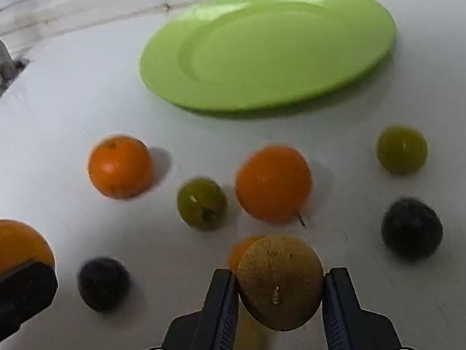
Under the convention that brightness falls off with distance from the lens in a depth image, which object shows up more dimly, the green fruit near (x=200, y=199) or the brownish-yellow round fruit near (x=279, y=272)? the green fruit
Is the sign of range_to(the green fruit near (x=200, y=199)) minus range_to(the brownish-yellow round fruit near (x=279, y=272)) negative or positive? positive
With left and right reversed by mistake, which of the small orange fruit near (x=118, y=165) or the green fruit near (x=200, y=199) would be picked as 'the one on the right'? the small orange fruit
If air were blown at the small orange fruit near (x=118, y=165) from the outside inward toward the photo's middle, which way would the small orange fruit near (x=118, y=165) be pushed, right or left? right
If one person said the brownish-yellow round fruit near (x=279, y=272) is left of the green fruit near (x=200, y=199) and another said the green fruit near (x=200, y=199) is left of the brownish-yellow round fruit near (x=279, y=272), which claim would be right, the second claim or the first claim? the second claim
